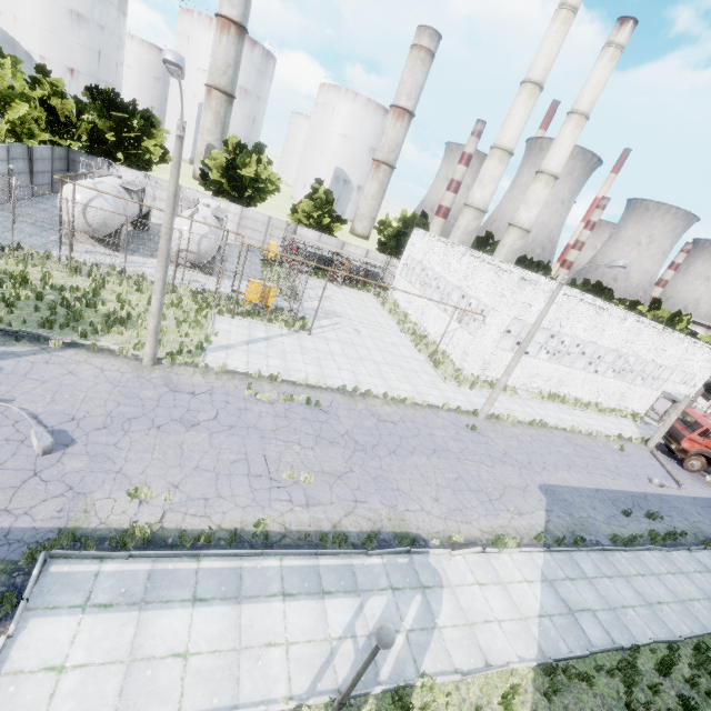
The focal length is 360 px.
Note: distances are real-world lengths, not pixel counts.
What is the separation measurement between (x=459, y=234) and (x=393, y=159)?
4874cm

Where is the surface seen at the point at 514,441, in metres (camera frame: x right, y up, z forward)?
(8.96, -4.84, 19.98)

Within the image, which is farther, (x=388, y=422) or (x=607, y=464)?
(x=607, y=464)

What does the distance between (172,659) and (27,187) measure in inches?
1368

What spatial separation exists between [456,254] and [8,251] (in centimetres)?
2954

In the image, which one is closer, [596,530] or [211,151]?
[596,530]

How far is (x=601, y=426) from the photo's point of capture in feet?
89.9

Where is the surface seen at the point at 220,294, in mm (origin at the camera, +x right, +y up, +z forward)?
(-8169, 3664, 21516)

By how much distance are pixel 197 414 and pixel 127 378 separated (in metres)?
3.14

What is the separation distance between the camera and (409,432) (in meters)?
16.9

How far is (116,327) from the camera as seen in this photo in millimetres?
16125

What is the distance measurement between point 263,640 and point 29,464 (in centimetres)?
742

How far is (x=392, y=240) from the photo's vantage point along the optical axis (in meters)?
45.7

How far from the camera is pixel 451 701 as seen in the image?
7.69 m

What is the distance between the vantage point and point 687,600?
1340 centimetres

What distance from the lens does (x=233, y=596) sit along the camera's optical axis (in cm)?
817

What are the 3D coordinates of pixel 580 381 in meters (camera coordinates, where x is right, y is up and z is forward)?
(18.95, -2.20, 29.95)

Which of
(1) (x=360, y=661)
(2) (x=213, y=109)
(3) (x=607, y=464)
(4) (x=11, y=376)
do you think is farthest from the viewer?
(2) (x=213, y=109)

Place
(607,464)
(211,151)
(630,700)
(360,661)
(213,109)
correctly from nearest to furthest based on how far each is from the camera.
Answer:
(360,661), (630,700), (607,464), (211,151), (213,109)

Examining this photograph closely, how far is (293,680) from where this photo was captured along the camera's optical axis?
7207mm

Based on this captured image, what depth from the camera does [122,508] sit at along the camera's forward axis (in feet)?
29.6

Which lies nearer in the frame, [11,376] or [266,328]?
[11,376]

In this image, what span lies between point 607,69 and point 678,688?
5017 centimetres
